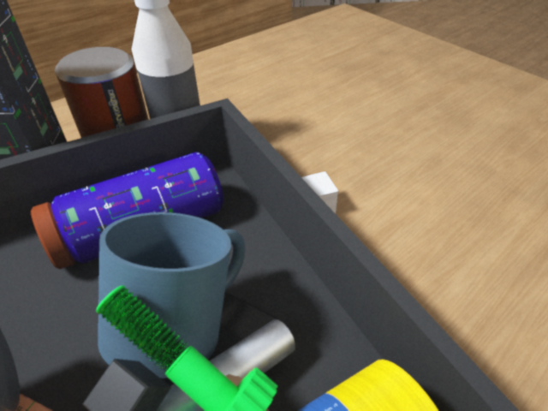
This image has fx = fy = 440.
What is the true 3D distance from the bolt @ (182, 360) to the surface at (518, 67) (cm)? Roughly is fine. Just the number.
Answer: 223
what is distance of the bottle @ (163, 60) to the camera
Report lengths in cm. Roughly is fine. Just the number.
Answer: 42
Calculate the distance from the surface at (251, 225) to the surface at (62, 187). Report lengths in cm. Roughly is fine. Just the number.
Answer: 18
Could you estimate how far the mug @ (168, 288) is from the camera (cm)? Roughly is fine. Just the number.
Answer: 26
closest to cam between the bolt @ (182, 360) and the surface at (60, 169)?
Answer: bolt @ (182, 360)
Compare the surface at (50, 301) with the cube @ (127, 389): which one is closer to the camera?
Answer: cube @ (127, 389)
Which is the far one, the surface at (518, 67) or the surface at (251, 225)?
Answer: surface at (518, 67)
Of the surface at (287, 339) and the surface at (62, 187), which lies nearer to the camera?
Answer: surface at (287, 339)
